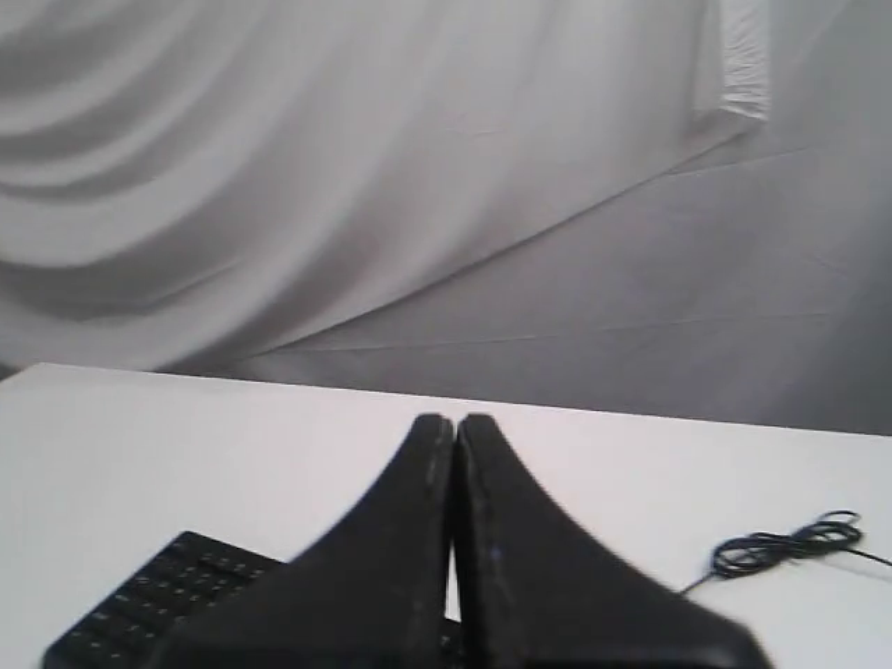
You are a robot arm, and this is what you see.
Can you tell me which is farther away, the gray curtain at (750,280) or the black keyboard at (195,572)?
The gray curtain

